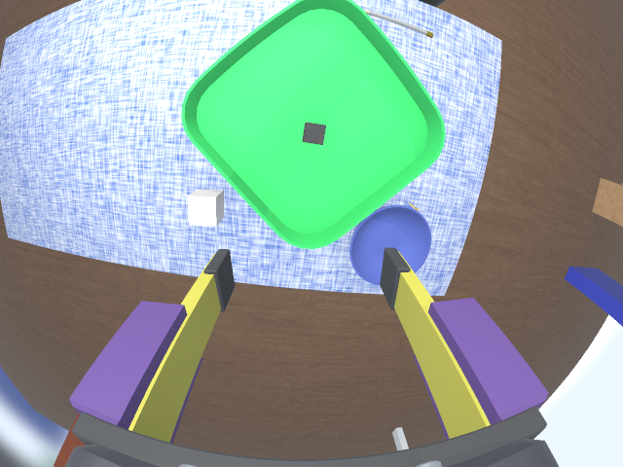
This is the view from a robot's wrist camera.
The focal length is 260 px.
please estimate depth for the cube near (313, 133)
Round it. Reply in plain English.
Answer: Roughly 33 centimeters.
What is the distance between the camera and pixel (456, 122)? Round it. Reply in plain English.
Answer: About 36 centimeters.
Judge whether the bowl near (389, 233) lies more than 80 centimeters away from the camera. Write 1 for yes and 0 for no.
Answer: 0
